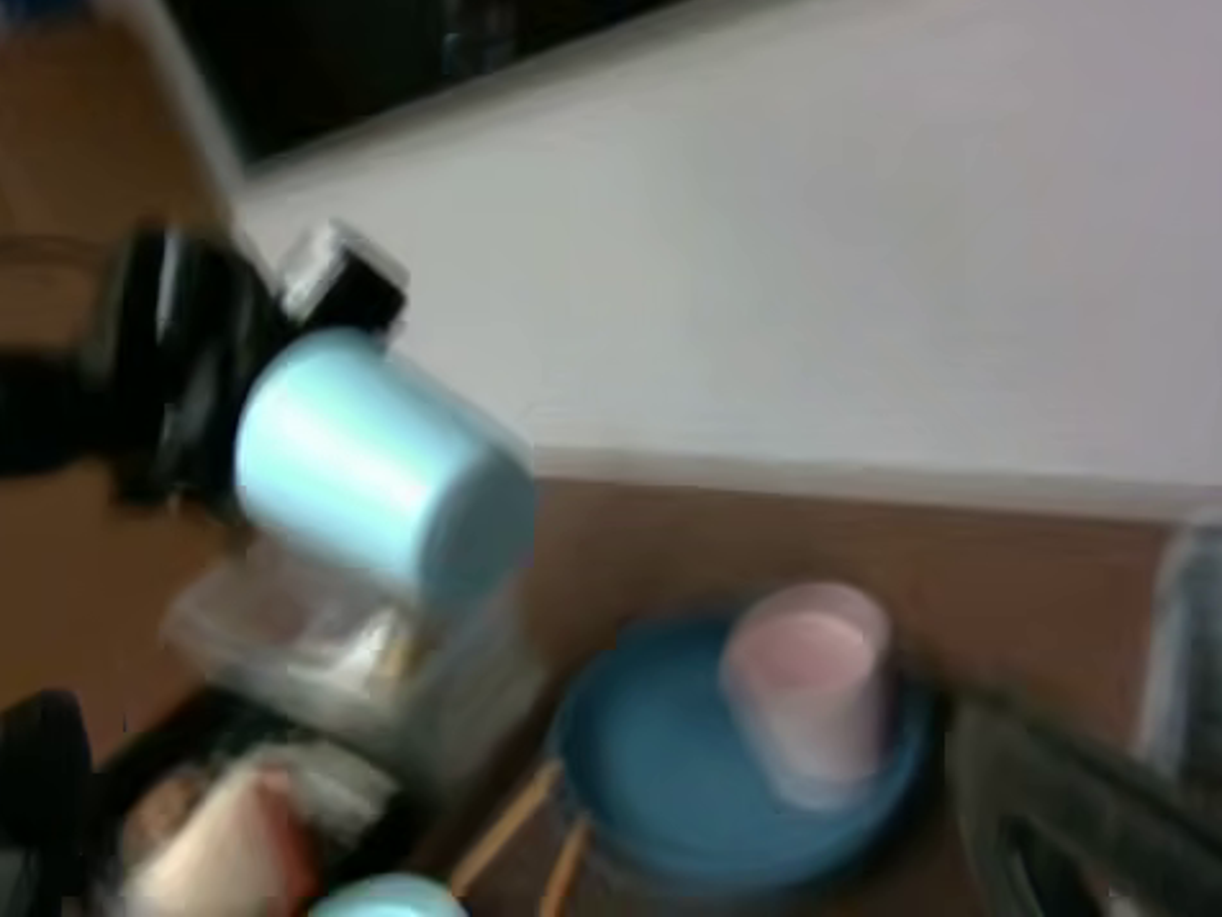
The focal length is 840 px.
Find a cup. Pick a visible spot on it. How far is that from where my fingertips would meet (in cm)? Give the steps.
Where the fingertips would meet: at (524, 757), depth ≈ 9.5 cm
Cup: at (383, 479), depth ≈ 26.8 cm
Ahead = object depth − fingertip depth = 26.8 − 9.5 = 17.3 cm
Right of the fingertips ≈ -4.6 cm
Down from the fingertips ≈ -2.6 cm
Total distance = √(ahead² + right² + down²) = √(17.3² + (-4.6)² + (-2.6)²) = 18.1 cm
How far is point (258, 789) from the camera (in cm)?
57.6
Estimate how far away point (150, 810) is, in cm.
60.8
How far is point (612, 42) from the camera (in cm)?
63.3
